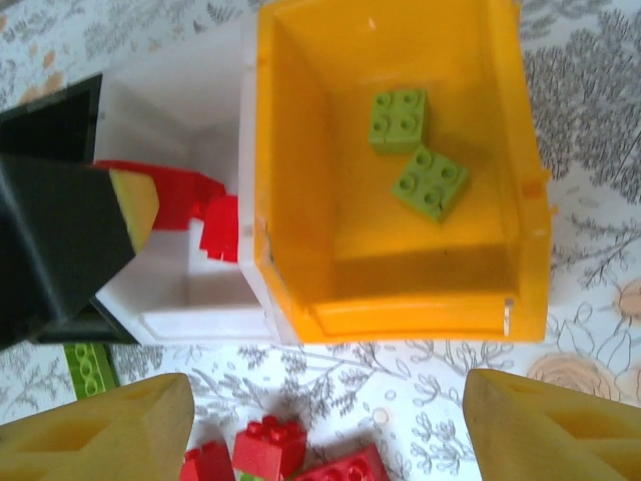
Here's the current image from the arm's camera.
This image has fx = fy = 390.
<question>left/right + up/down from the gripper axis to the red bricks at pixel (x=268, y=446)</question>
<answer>3.1 centimeters left / 12.1 centimeters down.</answer>
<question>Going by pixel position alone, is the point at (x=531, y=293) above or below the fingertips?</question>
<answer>Above.</answer>
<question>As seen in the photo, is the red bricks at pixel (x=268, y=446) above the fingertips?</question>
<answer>No.</answer>
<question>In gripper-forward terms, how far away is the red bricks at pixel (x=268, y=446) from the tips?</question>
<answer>7.6 centimeters.</answer>
